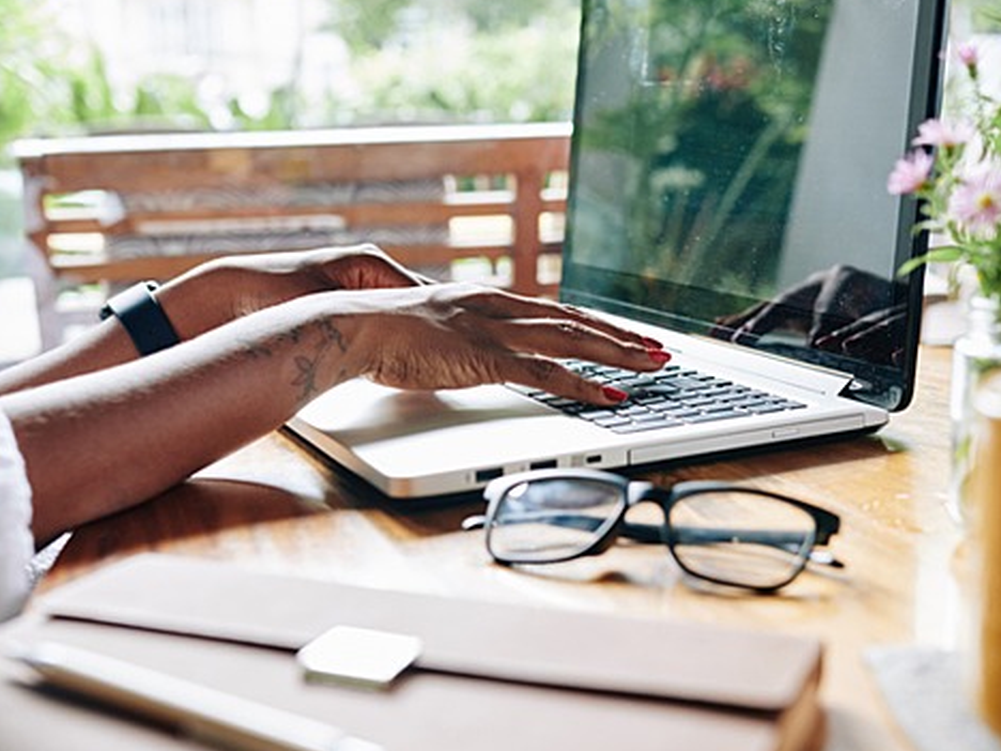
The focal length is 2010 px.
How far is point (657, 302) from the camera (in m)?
1.199
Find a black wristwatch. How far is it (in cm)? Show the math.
Position in the image: (142, 317)
Edge pixels: (118, 294), (170, 347)
Span in the image = sqrt((170 - 118)^2 + (347 - 294)^2) = 74 px
Physical span: about 4.2 cm
Depth = focal length * physical span / span in the image = 2010 * 4.2 / 74 = 114.1 cm
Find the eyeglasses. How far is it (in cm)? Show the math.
Position in the image: (687, 525)
Edge pixels: (469, 520), (828, 538)
Span in the image = sqrt((828 - 469)^2 + (538 - 520)^2) = 359 px
Physical span: about 15.1 cm
Depth = focal length * physical span / span in the image = 2010 * 15.1 / 359 = 84.5 cm
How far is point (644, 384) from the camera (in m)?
1.056
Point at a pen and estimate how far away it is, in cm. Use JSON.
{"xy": [210, 715], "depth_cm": 65.7}
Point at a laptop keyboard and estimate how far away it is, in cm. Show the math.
Position in the image: (666, 399)
Edge pixels: (527, 392), (803, 405)
Span in the image = sqrt((803 - 527)^2 + (405 - 392)^2) = 276 px
Physical span: about 14.0 cm
Depth = focal length * physical span / span in the image = 2010 * 14.0 / 276 = 102.0 cm
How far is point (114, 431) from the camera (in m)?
0.923
